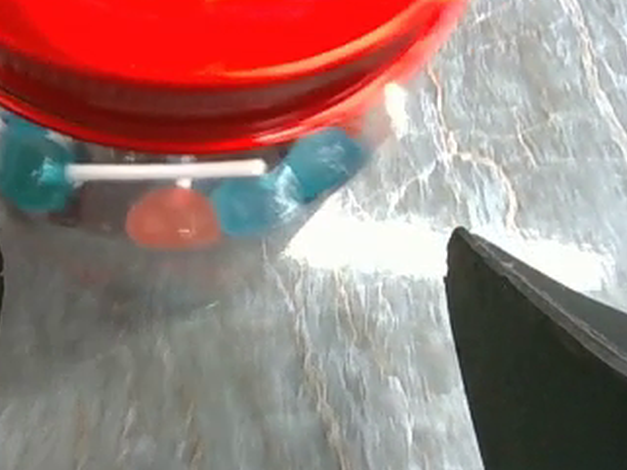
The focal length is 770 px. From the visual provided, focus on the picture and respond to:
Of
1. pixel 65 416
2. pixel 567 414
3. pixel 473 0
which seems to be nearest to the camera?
pixel 567 414

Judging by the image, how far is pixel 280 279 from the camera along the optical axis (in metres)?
0.189

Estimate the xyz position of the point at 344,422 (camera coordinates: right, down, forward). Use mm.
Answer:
(7, 43, 185)

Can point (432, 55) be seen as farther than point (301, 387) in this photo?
Yes

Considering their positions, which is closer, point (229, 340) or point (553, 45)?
point (229, 340)

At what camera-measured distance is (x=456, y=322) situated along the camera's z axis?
0.149m

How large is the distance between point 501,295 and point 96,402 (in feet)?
0.320

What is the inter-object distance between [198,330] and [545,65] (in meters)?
0.119

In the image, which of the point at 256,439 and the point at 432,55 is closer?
the point at 256,439

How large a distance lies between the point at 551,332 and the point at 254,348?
0.092 metres

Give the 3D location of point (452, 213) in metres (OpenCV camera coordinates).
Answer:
(0.035, -0.006, 0.201)

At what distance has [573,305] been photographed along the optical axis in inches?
4.37

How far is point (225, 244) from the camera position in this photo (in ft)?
0.614

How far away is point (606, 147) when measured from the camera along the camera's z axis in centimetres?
21.4

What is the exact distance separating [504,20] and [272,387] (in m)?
0.119

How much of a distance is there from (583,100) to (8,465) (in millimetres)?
173

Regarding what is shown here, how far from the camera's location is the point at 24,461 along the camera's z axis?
0.554 ft

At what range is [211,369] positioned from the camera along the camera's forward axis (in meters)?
0.181

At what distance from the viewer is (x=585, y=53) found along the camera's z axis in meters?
0.218

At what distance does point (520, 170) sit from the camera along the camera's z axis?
0.680ft

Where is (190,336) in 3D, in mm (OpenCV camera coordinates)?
(-29, 24, 181)

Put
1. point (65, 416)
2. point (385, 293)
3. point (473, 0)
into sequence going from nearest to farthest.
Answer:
point (65, 416), point (385, 293), point (473, 0)
